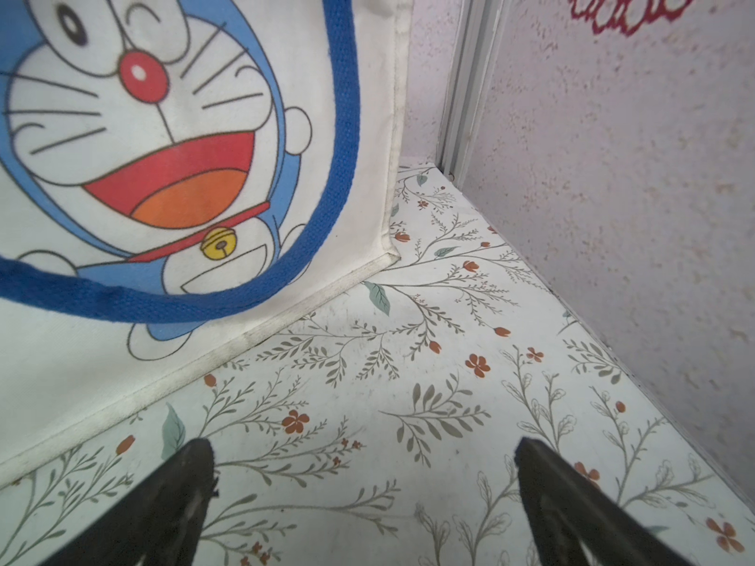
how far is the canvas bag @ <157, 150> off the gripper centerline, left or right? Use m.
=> 0.093 m left
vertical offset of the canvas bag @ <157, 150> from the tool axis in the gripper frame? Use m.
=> 0.072 m up
